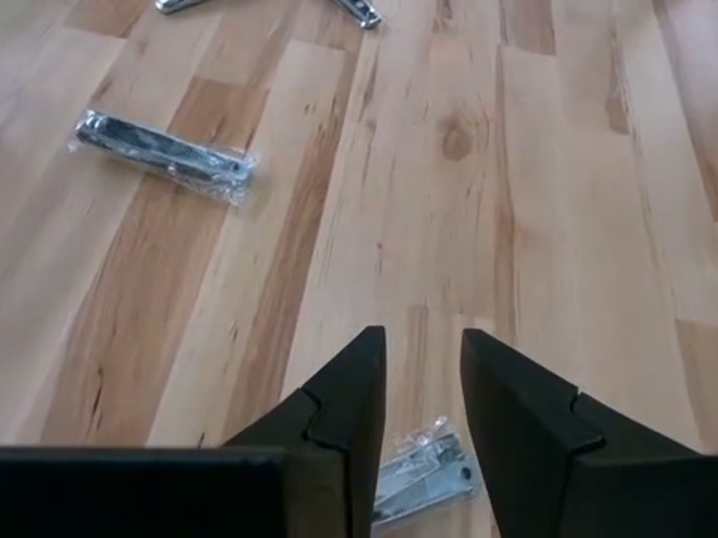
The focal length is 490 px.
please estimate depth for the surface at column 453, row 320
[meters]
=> It's 0.219 m away.
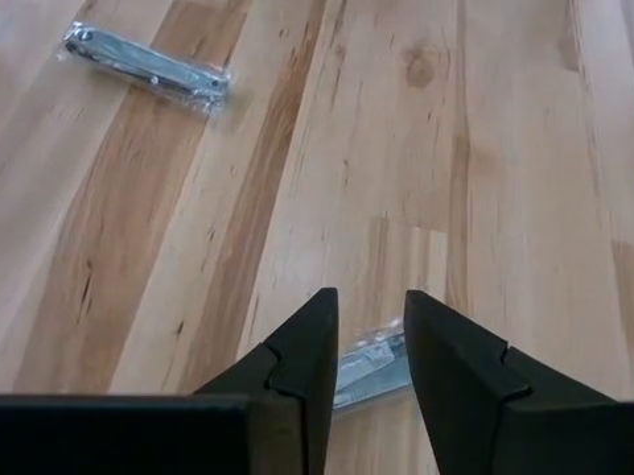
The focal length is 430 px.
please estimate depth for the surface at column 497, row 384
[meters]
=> It's 0.060 m away.
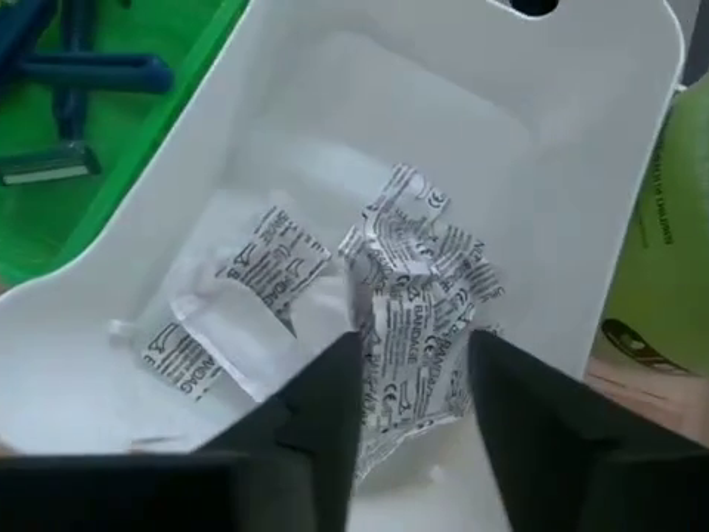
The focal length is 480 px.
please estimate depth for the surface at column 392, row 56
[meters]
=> It's 0.220 m away.
